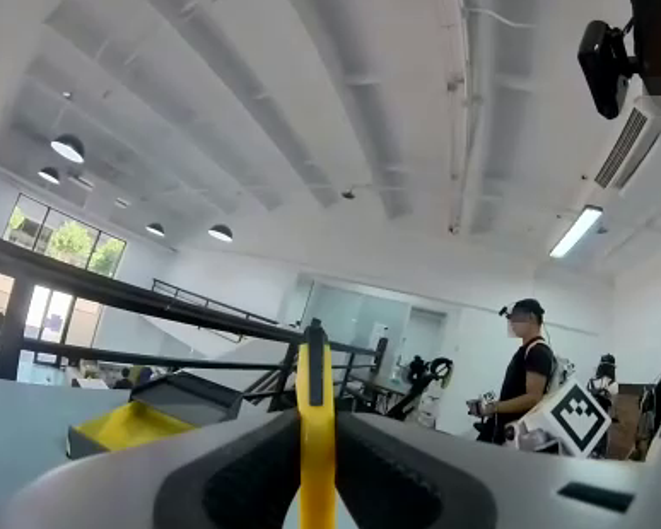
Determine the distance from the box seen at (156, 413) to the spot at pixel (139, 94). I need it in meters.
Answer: 4.45 m
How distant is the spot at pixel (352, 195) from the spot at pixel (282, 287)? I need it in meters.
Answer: 2.81 m
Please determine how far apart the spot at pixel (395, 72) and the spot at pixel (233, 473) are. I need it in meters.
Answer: 3.13 m
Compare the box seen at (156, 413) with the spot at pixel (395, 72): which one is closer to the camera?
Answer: the box seen at (156, 413)
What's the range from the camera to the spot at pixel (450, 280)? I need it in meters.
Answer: 4.44 m
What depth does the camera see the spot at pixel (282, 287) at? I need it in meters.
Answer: 5.51 m
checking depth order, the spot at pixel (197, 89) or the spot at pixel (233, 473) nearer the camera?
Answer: the spot at pixel (233, 473)
